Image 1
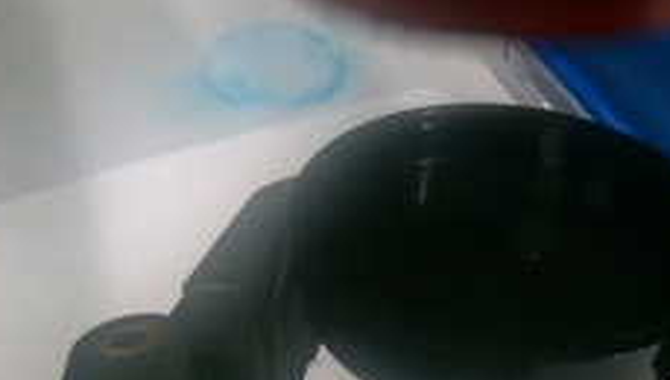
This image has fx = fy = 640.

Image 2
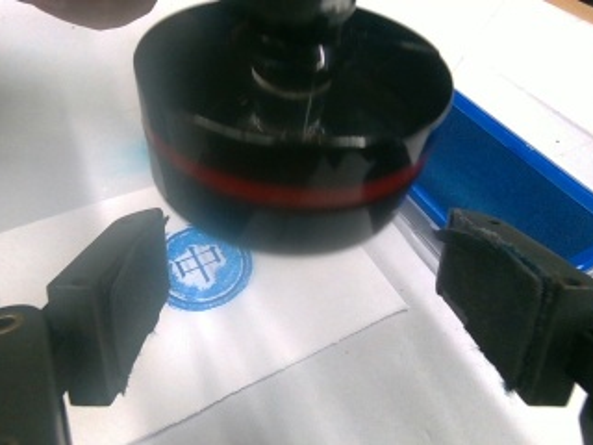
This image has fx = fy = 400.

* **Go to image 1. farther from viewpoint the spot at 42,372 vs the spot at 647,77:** The spot at 647,77
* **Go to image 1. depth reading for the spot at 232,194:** 18.9 cm
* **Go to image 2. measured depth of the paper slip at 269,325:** 15.8 cm
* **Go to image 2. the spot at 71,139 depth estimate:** 21.3 cm
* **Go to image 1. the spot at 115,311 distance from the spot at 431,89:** 11.9 cm
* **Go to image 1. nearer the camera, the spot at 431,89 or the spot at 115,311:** The spot at 115,311
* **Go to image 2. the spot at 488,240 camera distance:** 8.5 cm
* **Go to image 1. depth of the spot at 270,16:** 24.5 cm
